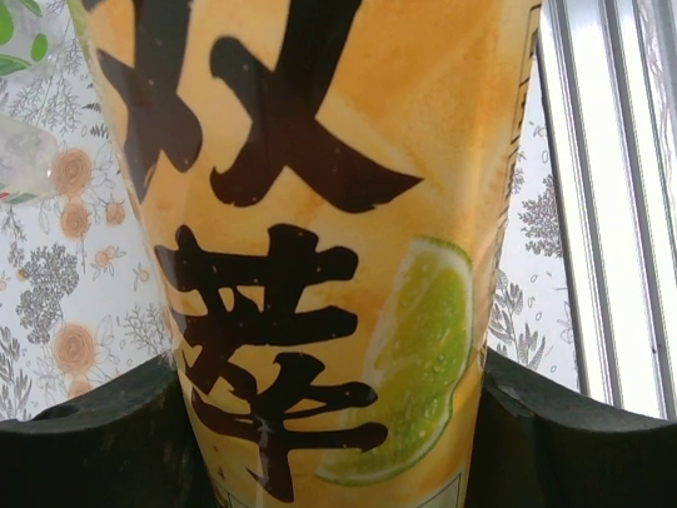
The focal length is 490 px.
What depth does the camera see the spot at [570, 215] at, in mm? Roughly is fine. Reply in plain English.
Estimated at 320 millimeters.
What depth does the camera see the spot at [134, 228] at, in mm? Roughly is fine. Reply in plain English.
Estimated at 391 millimeters.
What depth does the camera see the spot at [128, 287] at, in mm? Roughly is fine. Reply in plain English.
Estimated at 389 millimeters.
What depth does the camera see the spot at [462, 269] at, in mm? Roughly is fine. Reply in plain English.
Estimated at 64 millimeters.
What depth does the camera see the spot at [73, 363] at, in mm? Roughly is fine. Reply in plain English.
Estimated at 397 millimeters.
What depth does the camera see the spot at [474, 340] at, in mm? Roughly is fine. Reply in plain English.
Estimated at 74 millimeters.
